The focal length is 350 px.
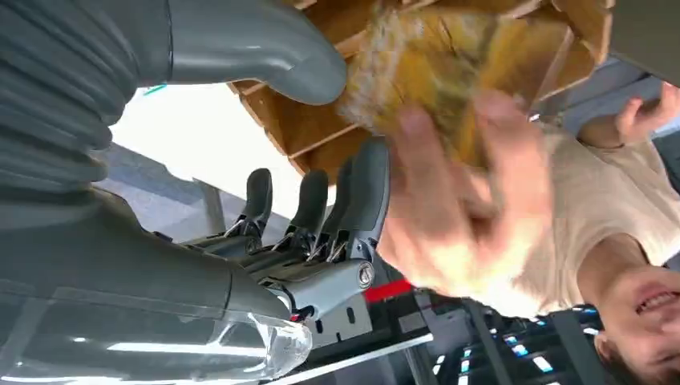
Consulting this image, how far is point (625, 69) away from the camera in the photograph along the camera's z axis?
0.504 metres

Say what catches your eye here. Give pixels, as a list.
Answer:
- blurred card (449, 72)

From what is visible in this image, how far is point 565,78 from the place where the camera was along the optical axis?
0.707 ft
